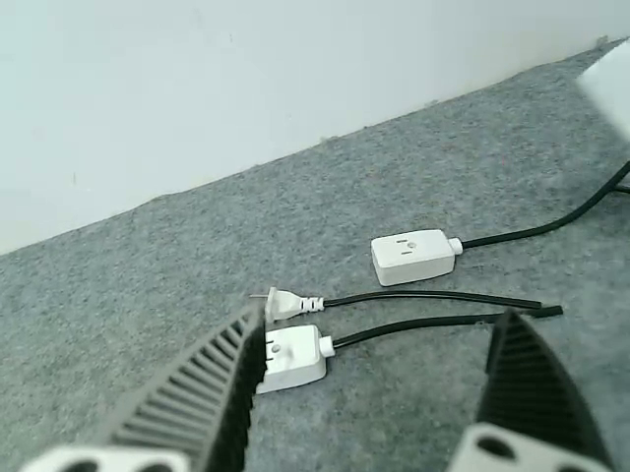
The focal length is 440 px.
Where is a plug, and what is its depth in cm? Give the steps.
Position in the image: (411, 256)
Edges: (373, 263), (462, 248)
Span in the image = sqrt((462 - 373)^2 + (263 - 248)^2) = 90 px
Actual span: about 5.8 cm
Depth = focal length * actual span / span in the image = 440 * 5.8 / 90 = 28.4 cm
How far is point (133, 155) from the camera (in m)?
0.448
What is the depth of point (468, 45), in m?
0.443
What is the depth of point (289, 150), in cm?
47.5
